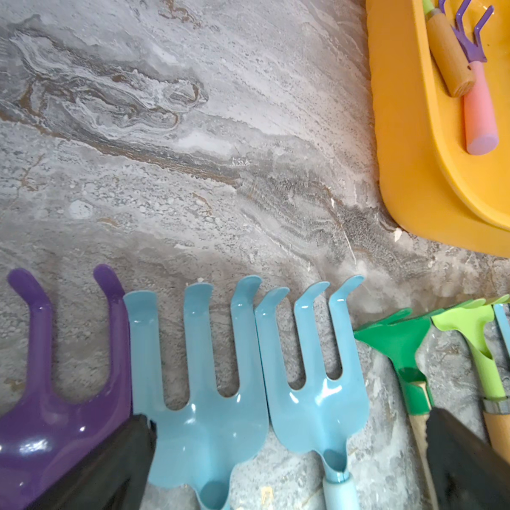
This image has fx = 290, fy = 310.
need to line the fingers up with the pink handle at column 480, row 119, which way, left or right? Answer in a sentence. Relative to my fingers, the pink handle at column 480, row 119 is on my right.
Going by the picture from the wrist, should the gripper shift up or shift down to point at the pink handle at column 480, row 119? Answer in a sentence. To face the pink handle at column 480, row 119 head-on, the arm should shift in its camera frame up.
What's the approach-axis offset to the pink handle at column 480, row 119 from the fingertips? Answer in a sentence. The fingertips would draw even with the pink handle at column 480, row 119 after a forward move of 23.4 cm.
